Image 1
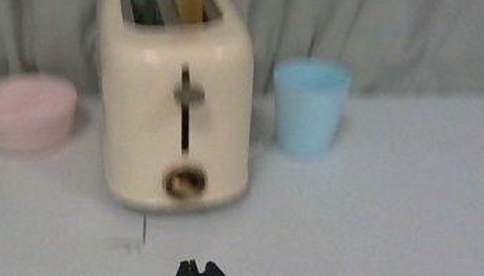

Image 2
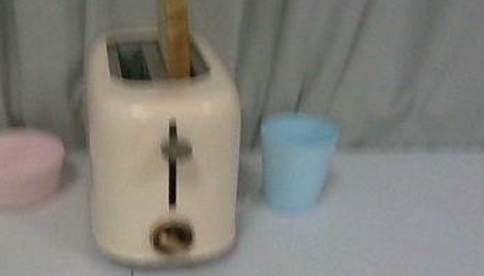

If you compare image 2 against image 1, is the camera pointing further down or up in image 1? Down.
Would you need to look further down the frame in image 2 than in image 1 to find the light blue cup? Yes.
